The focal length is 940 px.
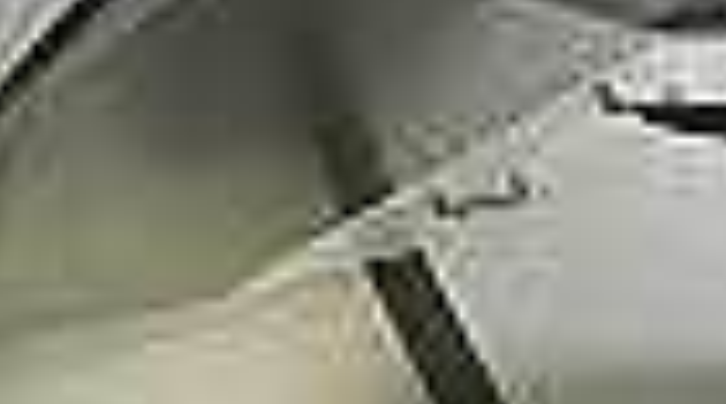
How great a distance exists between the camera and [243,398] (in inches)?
50.33

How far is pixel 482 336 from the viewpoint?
1557 mm

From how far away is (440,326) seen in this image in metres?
1.582

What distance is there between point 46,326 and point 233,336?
1.380ft

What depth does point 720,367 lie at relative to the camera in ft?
4.595

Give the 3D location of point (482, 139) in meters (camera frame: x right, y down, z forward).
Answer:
(0.114, -0.063, 0.961)

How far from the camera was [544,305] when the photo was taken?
1503 mm

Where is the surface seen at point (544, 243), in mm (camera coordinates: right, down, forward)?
(261, 57, 1489)

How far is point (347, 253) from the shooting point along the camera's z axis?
1335 millimetres

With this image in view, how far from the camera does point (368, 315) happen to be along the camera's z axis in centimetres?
159.3

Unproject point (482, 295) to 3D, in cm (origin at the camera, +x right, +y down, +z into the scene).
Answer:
(17.8, 14.1, 154.7)

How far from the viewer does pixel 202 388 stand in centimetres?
122.9

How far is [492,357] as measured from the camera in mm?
1555

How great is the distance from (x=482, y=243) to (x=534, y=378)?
8.34 inches
